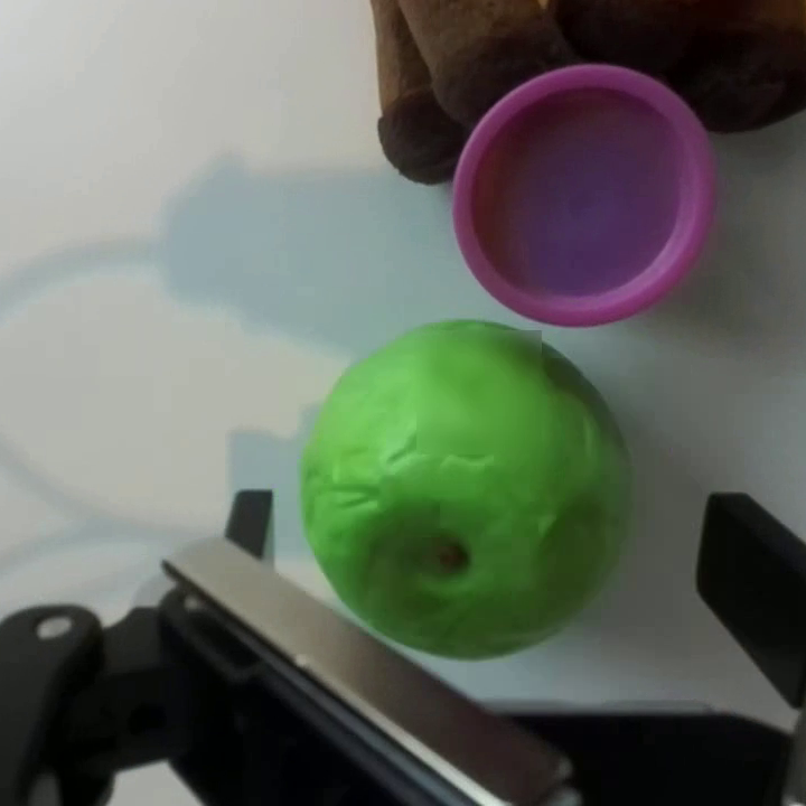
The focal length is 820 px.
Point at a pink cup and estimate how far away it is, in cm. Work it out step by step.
Pixel: (583, 193)
Endpoints: (584, 65), (584, 327)
Size in the image = 327 - 65 = 262 px
Real size ~ 4.9 cm
Distance = focal length * real size / size in the image = 820 * 4.9 / 262 = 15.3 cm
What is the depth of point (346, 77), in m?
0.221
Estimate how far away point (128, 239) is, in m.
0.249
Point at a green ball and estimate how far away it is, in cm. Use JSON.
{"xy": [462, 481], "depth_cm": 15.1}
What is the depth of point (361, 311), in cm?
23.6
